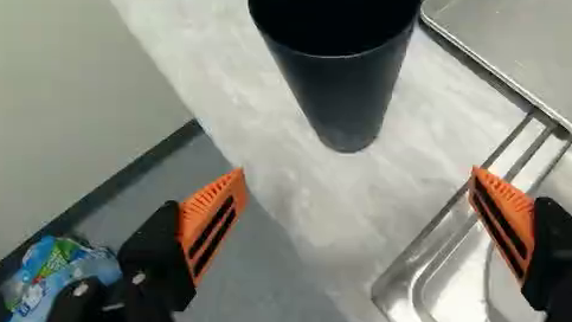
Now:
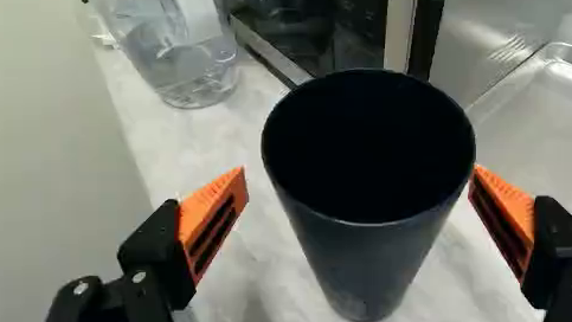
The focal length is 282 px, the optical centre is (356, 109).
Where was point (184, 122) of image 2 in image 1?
[173, 1]
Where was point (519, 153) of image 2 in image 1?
[492, 25]
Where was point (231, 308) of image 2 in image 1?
[247, 146]
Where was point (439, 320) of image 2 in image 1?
[404, 151]
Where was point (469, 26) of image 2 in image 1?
out of view
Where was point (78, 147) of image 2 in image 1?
[74, 35]
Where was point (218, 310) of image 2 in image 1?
[237, 148]
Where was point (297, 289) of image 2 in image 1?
[296, 133]
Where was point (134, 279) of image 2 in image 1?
on the gripper
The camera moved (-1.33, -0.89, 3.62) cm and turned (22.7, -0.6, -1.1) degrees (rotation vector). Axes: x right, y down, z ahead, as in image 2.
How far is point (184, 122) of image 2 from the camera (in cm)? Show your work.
In image 1: (173, 1)
Lens distortion: small
Without the rotation = (173, 1) rotated by (-22.7, 0.6, 1.1) degrees = (190, 115)
Parallax in y = 115 - 122 = -7 px, too small to triangulate
Depth ~ 35.1 cm
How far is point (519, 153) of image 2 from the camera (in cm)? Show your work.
In image 1: (492, 25)
Lens distortion: small
Without the rotation = (492, 25) rotated by (-22.7, 0.6, 1.1) degrees = (491, 142)
Parallax in x = 491 - 519 = -28 px
Pixels from centre = 491 - 356 = 135 px
Depth = (focal length * move right - pixels from centre * move ahead) / parallax = (282 * (-1.33) - 135 * 3.62) / (-28) = (-375.06 - 488.7) / (-28) = -863.76 / (-28) = 30.8 cm
